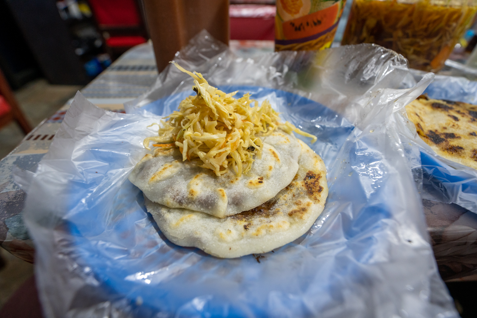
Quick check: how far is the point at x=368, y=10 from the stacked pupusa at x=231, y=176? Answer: Roughly 21.5cm.
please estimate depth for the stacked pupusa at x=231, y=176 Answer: Roughly 17.2cm.
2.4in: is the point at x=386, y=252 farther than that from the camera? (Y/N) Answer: Y.
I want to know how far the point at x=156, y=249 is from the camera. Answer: Roughly 15.1cm.
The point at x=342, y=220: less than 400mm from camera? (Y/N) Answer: Y.
